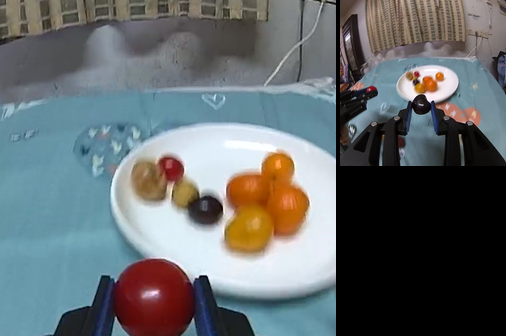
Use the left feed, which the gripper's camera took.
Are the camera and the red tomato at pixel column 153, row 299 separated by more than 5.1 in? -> No.
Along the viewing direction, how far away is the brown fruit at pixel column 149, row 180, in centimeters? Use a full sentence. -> The brown fruit at pixel column 149, row 180 appears at a camera distance of 30.8 cm.
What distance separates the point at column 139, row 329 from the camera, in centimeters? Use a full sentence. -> The point at column 139, row 329 is at a depth of 9.7 cm.
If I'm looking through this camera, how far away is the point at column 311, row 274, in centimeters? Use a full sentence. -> From the lens, the point at column 311, row 274 is about 24.1 cm away.
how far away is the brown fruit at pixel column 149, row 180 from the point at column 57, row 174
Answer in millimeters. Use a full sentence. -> The straight-line distance between the point at column 57, row 174 and the brown fruit at pixel column 149, row 180 is 126 mm.
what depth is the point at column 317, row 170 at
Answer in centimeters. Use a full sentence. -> Looking through the camera, the point at column 317, row 170 is about 35.2 cm away.
